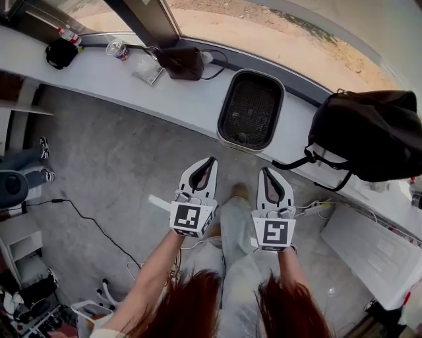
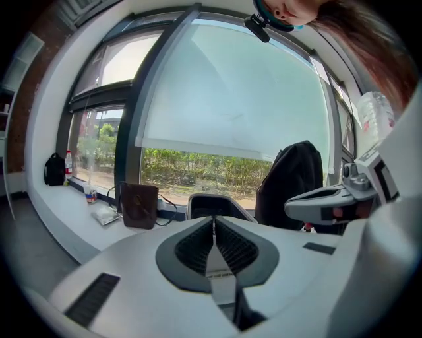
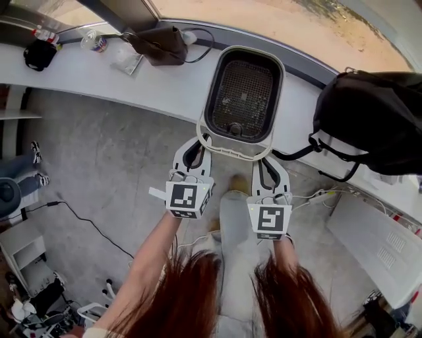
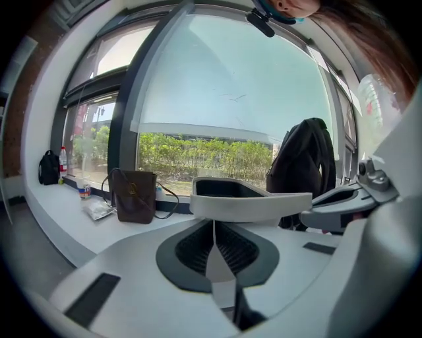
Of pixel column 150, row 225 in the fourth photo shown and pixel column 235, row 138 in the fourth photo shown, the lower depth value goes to pixel column 150, row 225 in the fourth photo shown.
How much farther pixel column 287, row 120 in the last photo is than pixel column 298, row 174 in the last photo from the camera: 6.6 inches.
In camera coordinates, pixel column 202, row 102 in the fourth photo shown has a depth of 17.2 inches.
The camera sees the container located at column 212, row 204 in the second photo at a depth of 15.4 inches.
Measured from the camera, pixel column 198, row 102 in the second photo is 19.3 inches away.
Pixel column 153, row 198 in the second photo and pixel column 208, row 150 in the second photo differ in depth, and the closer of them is pixel column 153, row 198 in the second photo.
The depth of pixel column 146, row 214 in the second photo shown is 13.7 inches.
